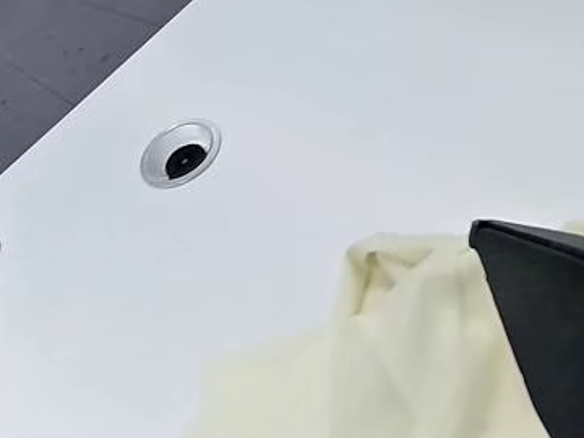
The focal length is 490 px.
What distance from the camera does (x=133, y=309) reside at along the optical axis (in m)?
0.293

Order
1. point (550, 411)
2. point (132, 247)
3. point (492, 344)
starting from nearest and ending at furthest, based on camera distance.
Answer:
point (550, 411), point (492, 344), point (132, 247)

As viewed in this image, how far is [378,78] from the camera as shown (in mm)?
336

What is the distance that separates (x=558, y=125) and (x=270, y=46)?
0.751ft

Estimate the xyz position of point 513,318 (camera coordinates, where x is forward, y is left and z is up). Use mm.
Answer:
(88, -39, -18)

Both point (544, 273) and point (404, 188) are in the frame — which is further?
point (404, 188)

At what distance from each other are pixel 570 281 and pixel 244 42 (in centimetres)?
38.6

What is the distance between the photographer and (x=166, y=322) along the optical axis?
279mm

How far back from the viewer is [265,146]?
1.101ft

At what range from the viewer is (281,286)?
26.6 centimetres

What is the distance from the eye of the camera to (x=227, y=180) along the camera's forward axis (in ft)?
1.078

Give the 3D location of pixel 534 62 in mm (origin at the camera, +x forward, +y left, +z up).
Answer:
(296, -141, 91)

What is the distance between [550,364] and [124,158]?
1.172 feet

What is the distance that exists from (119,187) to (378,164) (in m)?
0.196

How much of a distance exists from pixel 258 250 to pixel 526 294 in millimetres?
210

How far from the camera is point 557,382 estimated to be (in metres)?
0.076

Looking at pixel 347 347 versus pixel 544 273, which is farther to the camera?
pixel 347 347

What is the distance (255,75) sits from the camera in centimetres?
38.7

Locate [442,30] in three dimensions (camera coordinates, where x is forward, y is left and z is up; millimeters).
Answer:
(342, -101, 128)

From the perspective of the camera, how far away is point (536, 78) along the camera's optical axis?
0.946ft

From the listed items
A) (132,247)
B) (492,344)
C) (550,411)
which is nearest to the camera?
(550,411)

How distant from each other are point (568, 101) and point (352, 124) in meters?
0.119

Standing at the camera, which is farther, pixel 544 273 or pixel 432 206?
pixel 432 206
